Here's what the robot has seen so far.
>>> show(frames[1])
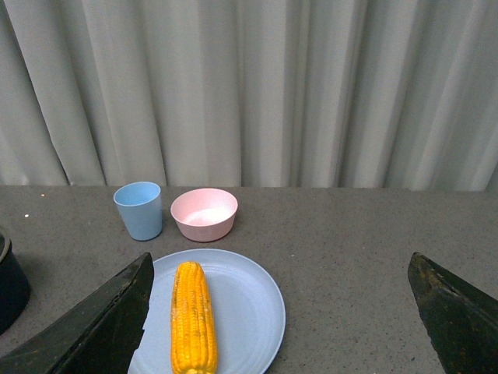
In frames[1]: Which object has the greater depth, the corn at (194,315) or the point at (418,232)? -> The point at (418,232).
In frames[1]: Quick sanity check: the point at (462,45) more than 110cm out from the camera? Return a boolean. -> False
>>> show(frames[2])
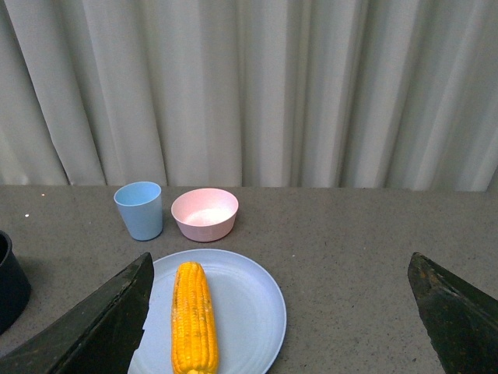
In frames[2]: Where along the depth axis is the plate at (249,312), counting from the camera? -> ~40.5cm.
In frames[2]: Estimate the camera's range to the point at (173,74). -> ~59.1cm.
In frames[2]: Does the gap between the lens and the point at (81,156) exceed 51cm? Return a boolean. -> True
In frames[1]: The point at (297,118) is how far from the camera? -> ~65.7cm.
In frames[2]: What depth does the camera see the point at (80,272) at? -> ~48.1cm.
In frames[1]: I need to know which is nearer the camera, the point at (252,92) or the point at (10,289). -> The point at (10,289).
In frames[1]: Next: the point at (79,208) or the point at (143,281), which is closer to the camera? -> The point at (143,281).
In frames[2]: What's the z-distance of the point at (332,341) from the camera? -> ~37.7cm.
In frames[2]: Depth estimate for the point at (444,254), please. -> ~50.9cm.
